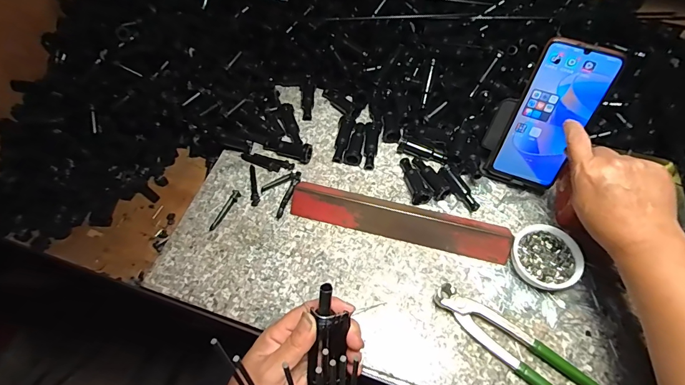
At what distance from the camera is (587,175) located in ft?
1.151

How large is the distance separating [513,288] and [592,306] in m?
0.084

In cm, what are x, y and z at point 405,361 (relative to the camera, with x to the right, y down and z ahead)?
(6.5, 17.3, 38.9)

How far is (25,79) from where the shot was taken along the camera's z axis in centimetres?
49.6

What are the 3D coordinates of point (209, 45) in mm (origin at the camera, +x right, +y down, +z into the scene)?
(-190, -211, 545)

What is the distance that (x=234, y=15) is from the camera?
56.4 centimetres

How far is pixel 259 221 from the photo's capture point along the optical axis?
1.545 feet

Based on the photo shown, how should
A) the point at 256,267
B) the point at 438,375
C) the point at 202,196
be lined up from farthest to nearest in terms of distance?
the point at 202,196 > the point at 256,267 > the point at 438,375

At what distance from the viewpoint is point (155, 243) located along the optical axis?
0.485 metres

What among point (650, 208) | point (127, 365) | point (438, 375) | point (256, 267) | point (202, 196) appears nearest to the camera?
point (650, 208)

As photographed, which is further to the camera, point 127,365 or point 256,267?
point 127,365

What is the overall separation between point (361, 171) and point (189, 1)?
366mm

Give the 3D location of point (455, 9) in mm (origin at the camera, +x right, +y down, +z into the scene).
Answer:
(162, -264, 549)

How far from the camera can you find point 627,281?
0.329 m

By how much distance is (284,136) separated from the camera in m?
0.536

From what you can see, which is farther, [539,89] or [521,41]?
[521,41]

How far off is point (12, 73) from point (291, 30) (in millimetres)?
372

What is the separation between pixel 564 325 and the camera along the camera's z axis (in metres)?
0.406

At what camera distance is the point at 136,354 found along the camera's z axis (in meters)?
1.190

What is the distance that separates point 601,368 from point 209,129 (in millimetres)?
542

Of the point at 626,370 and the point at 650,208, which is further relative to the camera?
the point at 626,370

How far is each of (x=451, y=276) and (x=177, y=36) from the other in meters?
0.489

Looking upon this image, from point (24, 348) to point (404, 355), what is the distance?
1.375m
